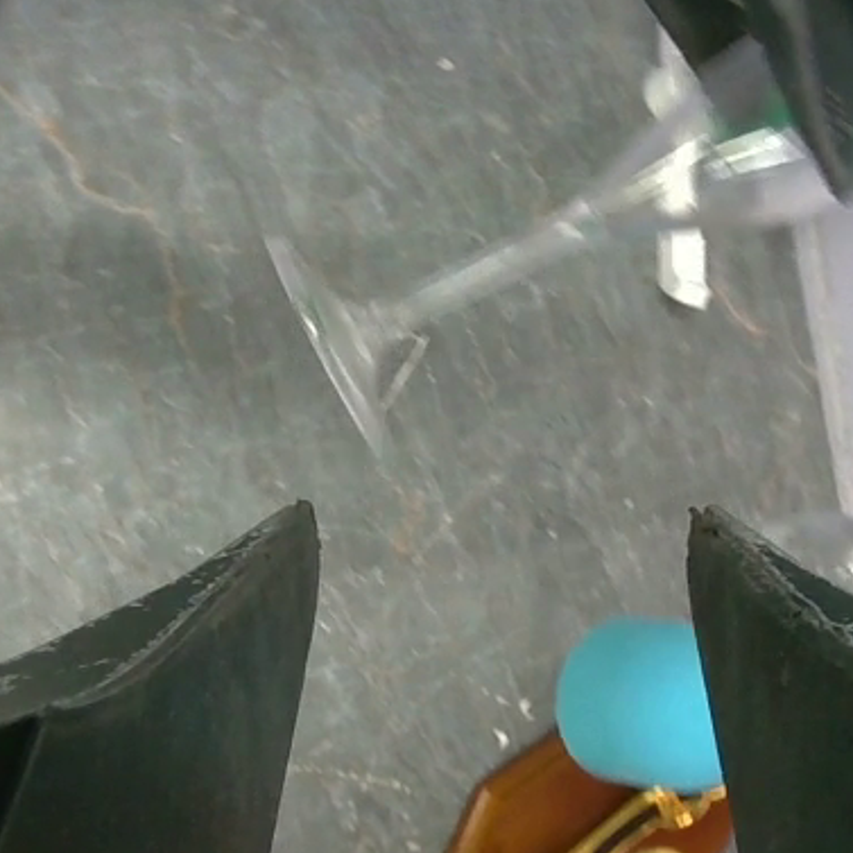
<question>How should I move, left or right, to get my gripper in line with the blue cup seen at (x=634, y=718)?</question>
<answer>right</answer>
<question>How far forward must the end effector still travel before its fingertips draw level with the blue cup seen at (x=634, y=718)?</question>
<answer>6.9 centimeters</answer>
